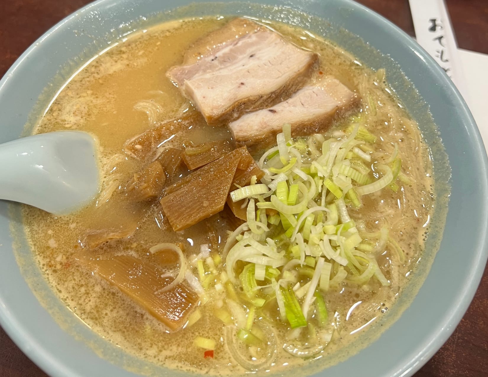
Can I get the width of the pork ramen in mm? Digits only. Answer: 157
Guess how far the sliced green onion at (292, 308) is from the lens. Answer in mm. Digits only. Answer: 150
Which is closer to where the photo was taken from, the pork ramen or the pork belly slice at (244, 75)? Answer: pork ramen
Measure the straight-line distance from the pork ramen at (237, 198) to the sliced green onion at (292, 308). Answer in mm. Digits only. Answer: 43
